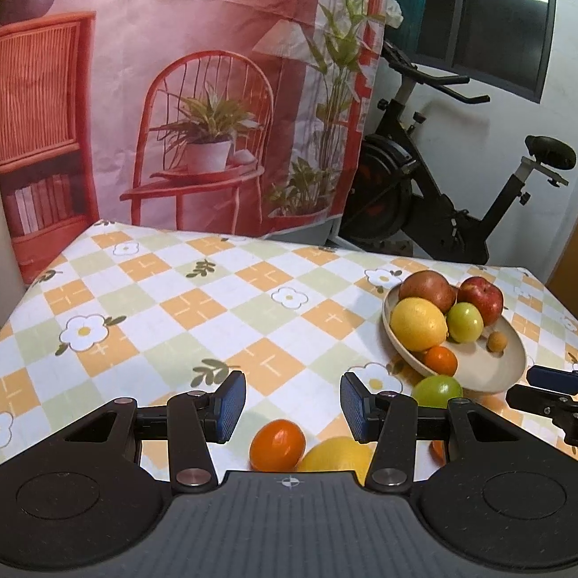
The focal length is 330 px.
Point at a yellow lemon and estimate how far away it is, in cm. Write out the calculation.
Position in the image: (417, 322)
Edge pixels: (407, 297), (428, 349)
Size in pixels = sqrt((428 - 407)**2 + (349 - 297)**2) = 56 px
True size ~ 5.7 cm
Distance from the camera = focal length * true size / size in pixels = 330 * 5.7 / 56 = 33.6 cm
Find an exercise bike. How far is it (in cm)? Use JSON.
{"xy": [383, 205], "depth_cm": 137.3}
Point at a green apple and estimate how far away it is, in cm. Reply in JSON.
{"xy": [464, 322], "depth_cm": 34.2}
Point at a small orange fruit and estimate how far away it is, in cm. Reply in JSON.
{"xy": [439, 360], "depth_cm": 29.9}
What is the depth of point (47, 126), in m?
0.45
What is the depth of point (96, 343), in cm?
28.7
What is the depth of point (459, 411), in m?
0.09
